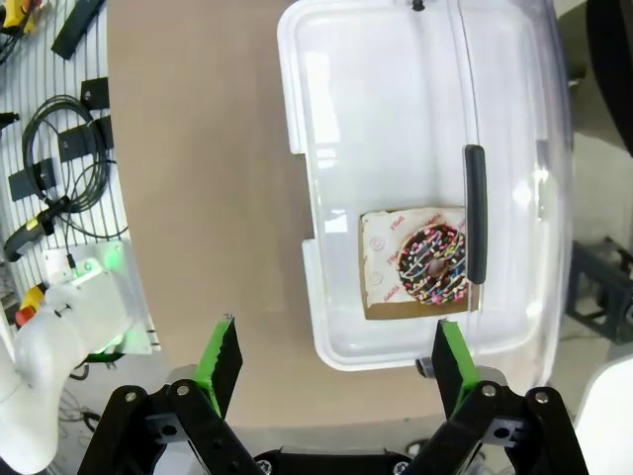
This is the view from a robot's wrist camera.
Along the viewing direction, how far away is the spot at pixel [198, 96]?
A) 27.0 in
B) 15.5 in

B)

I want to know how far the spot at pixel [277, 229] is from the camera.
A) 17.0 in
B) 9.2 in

A)

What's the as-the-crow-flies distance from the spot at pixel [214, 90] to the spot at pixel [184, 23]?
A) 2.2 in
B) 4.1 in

B)

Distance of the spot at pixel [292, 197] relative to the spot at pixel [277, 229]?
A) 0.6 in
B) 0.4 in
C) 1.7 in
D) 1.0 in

C)

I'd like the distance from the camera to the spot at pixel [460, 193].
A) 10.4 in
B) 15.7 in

B)

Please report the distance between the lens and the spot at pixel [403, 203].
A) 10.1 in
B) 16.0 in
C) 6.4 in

B)

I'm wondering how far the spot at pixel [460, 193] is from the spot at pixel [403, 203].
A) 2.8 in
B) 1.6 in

A)

